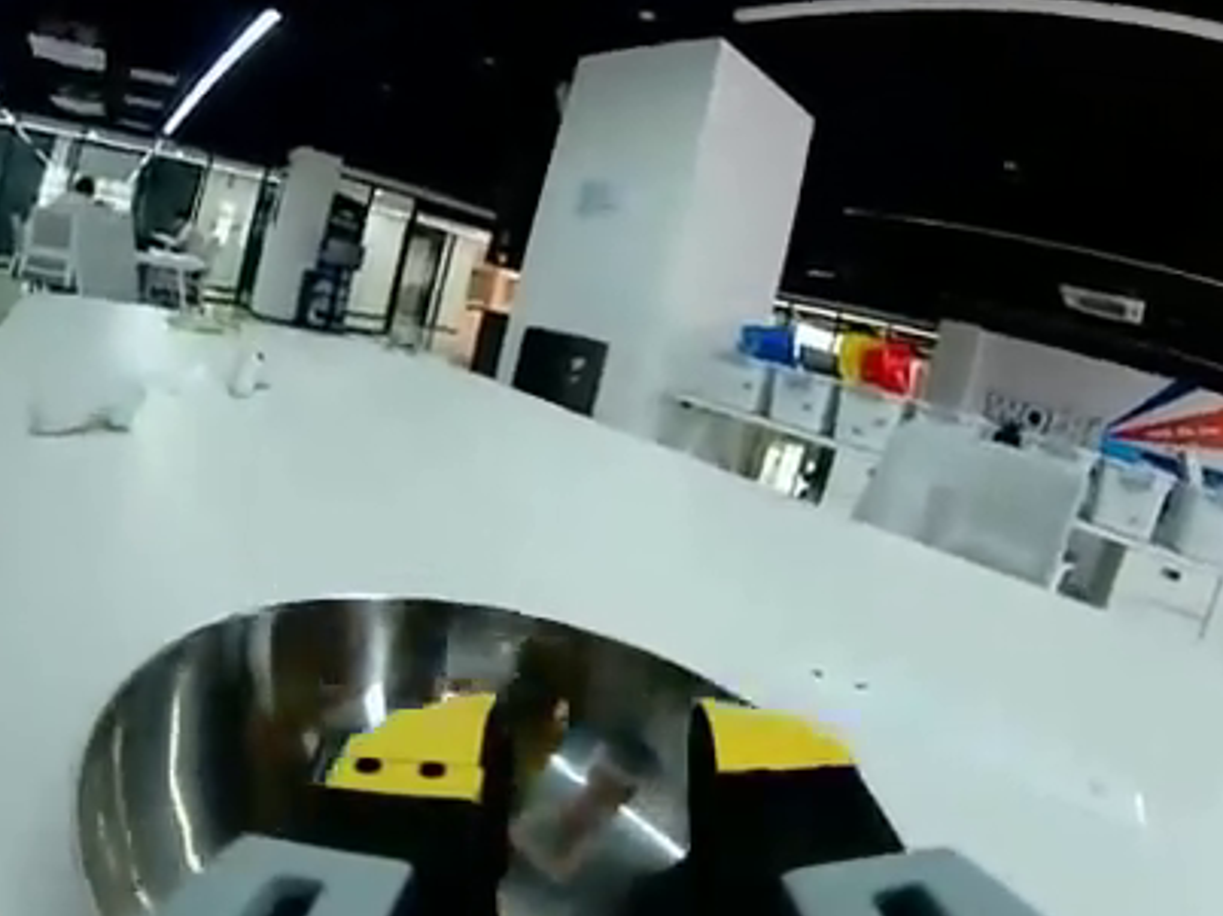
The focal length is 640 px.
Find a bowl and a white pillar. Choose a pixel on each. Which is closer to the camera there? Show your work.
Bowl: at (226, 725), depth ≈ 14.3 cm
White pillar: at (667, 208), depth ≈ 292.8 cm
Comparison: 14.3 < 292.8
Closer to the camera: bowl
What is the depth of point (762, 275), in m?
3.41
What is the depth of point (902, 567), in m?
0.77
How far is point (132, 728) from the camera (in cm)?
11.1
